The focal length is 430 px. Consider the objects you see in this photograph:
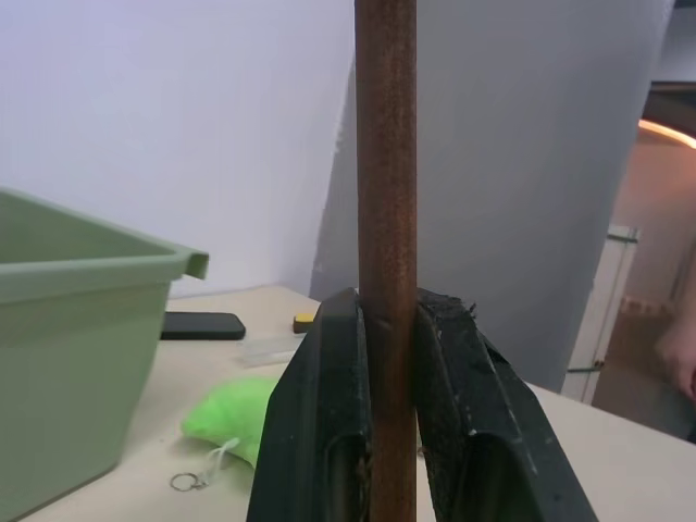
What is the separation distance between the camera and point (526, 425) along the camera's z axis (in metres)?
0.060

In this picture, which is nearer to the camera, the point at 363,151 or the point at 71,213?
the point at 363,151

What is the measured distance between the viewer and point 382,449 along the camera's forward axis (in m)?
0.088

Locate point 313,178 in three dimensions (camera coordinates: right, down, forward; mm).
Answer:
(-69, -170, 890)

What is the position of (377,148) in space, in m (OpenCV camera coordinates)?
(0.006, -0.021, 0.081)

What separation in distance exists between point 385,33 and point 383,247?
0.039 meters

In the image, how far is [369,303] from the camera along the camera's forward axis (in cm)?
8.5

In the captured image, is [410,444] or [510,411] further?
[410,444]

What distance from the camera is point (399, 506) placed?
92mm

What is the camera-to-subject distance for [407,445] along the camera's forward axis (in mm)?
88

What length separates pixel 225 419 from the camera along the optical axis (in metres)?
0.325

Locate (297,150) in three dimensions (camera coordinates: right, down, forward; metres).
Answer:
(-0.095, -0.212, 0.825)

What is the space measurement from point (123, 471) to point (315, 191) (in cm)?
68.8

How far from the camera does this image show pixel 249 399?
0.328 meters

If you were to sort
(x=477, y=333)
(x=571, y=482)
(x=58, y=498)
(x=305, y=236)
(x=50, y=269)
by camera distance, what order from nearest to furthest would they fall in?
(x=571, y=482)
(x=477, y=333)
(x=50, y=269)
(x=58, y=498)
(x=305, y=236)

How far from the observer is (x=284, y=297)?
797 millimetres

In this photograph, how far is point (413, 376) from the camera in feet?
0.281

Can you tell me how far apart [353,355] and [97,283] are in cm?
19.1

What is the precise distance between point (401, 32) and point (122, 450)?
1.019ft

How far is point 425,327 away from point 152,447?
12.39 inches

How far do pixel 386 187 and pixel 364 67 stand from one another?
0.023 meters

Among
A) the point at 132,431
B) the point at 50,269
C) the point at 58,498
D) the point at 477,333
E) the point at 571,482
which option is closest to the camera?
the point at 571,482

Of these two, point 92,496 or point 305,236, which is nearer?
point 92,496
